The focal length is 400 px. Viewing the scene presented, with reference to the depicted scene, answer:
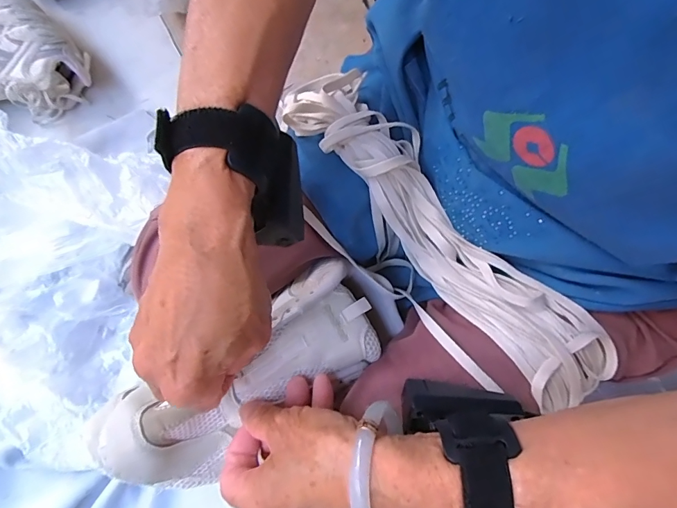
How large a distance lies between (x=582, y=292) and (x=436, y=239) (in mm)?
114

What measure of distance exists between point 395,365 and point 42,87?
838mm

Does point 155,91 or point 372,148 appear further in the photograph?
point 155,91

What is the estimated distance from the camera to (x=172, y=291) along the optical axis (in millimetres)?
197

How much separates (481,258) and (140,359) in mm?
245

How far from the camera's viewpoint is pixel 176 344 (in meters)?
0.198

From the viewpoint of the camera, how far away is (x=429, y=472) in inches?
7.28

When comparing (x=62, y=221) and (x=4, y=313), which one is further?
(x=62, y=221)

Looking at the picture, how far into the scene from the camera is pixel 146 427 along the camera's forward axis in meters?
0.255

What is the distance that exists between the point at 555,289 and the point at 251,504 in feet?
0.840

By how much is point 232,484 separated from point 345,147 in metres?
0.242

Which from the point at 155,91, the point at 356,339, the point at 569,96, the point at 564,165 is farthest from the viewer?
the point at 155,91

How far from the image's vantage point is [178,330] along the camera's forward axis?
0.197m

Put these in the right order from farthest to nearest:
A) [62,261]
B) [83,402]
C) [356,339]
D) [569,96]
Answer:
[62,261]
[83,402]
[356,339]
[569,96]

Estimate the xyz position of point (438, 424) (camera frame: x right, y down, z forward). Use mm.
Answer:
(54, 92, 218)

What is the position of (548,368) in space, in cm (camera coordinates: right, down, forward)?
(14.8, 8.1, 28.5)

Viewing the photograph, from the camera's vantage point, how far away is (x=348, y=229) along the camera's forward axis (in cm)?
33.0

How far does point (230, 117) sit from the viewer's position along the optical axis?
193mm

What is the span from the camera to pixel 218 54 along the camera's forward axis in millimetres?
196

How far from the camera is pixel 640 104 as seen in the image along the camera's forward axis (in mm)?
172

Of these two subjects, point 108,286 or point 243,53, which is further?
point 108,286

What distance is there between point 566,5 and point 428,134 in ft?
0.512

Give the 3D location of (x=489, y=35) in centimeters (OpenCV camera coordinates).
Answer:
(7.6, -11.0, 20.4)
